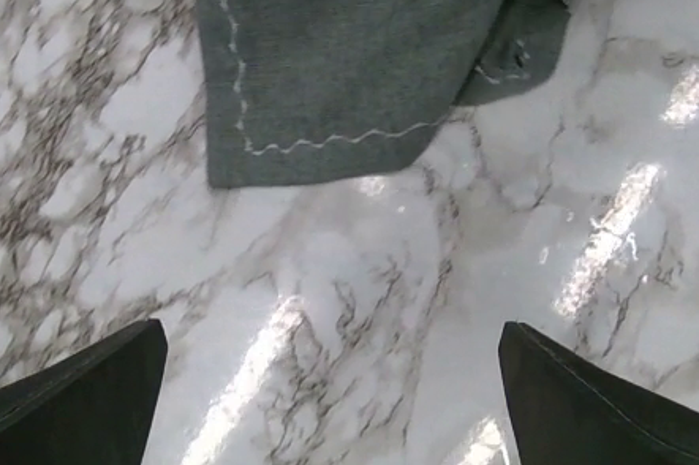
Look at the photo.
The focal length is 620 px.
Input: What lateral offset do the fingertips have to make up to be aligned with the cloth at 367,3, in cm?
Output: 1.4 cm right
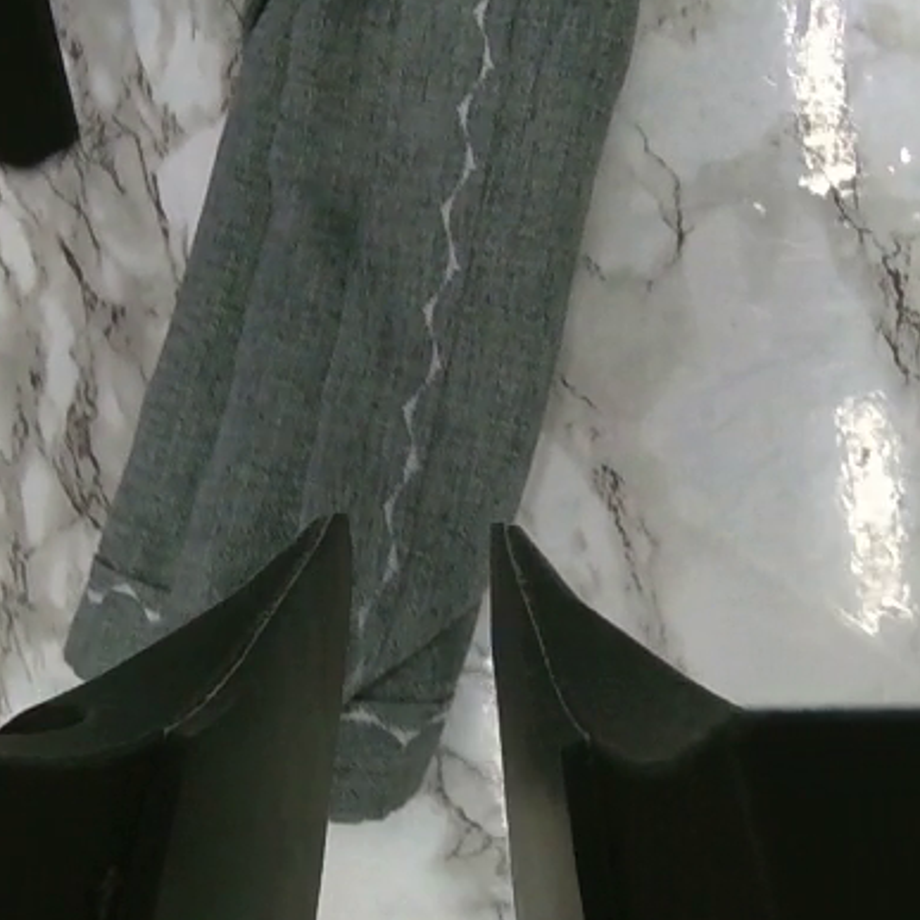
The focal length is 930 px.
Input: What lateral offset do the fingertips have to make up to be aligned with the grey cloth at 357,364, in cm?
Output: 1.4 cm left
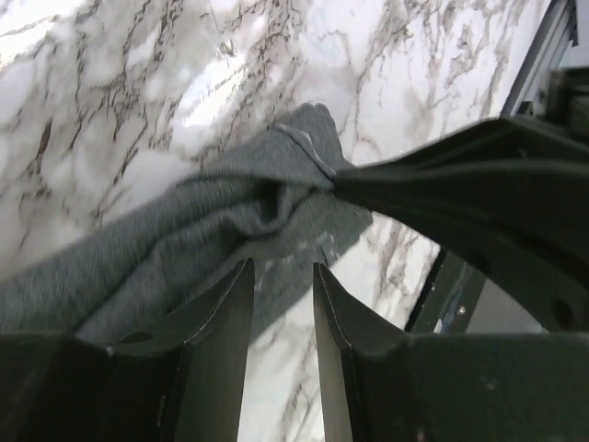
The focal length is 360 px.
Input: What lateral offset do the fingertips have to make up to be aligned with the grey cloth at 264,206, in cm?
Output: 0.9 cm left
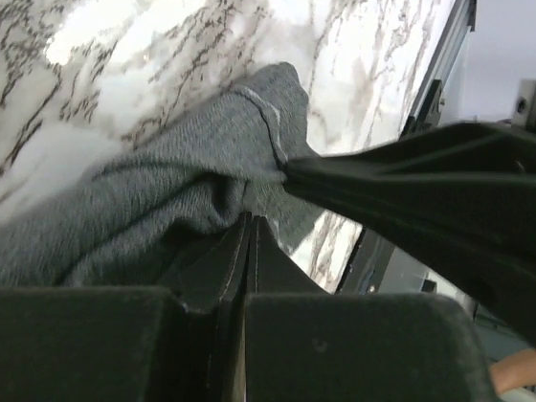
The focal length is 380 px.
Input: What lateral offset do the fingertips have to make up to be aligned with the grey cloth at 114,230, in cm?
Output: 3.6 cm left
